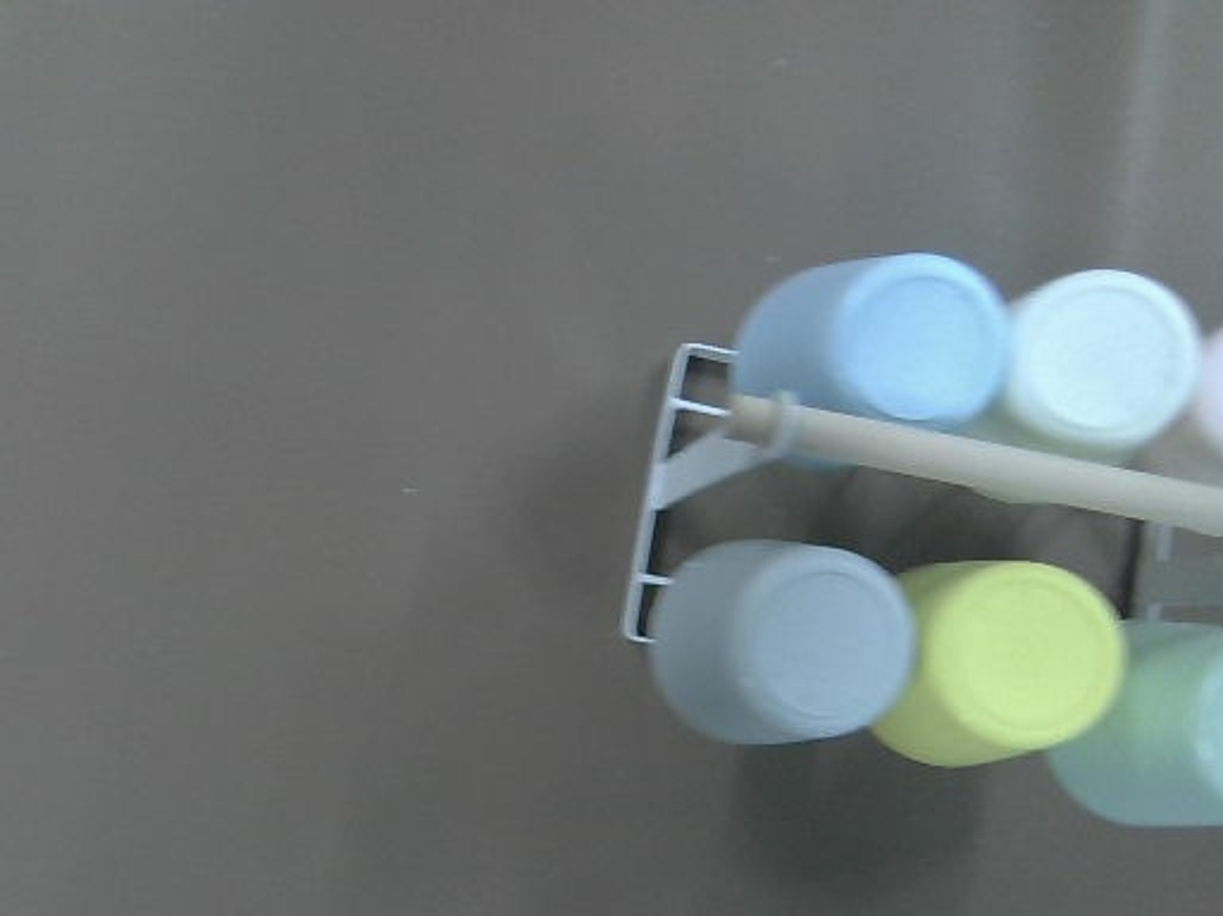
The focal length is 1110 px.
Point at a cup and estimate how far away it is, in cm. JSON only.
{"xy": [780, 638], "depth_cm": 31.8}
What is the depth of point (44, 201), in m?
0.49
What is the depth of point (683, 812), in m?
0.49
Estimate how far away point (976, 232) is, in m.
0.51
